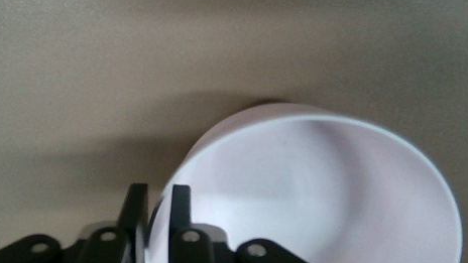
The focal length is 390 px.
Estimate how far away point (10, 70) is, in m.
0.172
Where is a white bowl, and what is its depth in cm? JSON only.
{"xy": [312, 179], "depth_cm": 18.3}
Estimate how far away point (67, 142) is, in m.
0.180
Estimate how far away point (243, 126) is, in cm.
15.0
